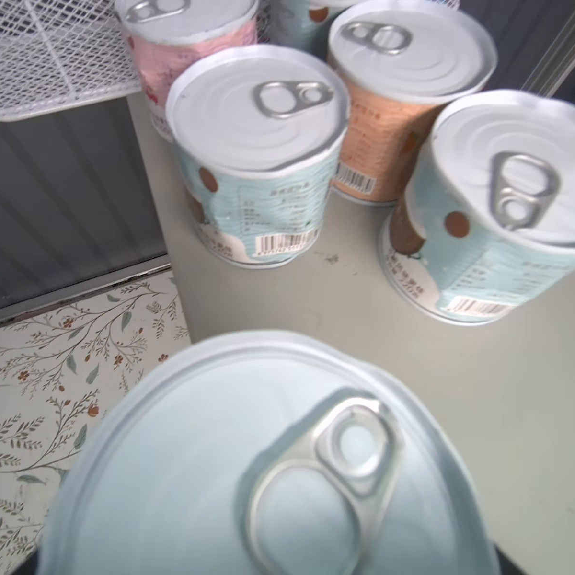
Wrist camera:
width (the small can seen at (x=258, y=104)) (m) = 0.065
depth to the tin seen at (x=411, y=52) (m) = 0.149
